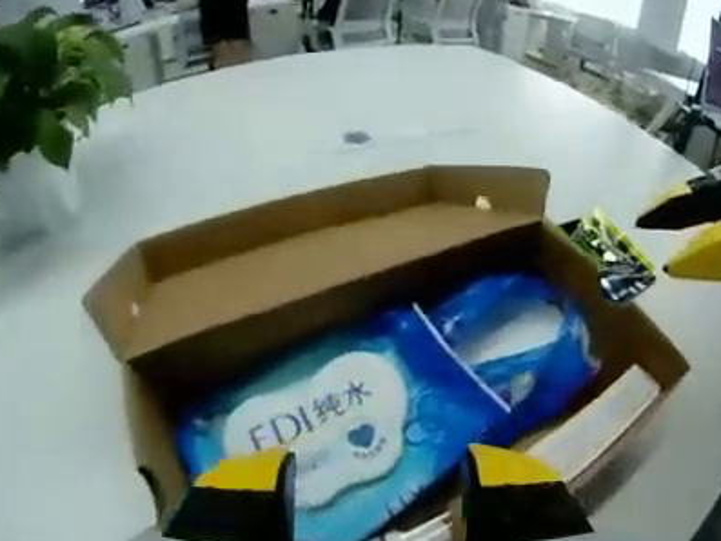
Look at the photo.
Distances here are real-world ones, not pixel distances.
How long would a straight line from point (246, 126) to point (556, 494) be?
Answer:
62.9 centimetres.
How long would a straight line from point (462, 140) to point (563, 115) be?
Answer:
32.4 centimetres.
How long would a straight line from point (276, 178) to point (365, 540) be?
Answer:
40.1 centimetres.
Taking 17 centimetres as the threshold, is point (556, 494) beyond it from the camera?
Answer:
No.
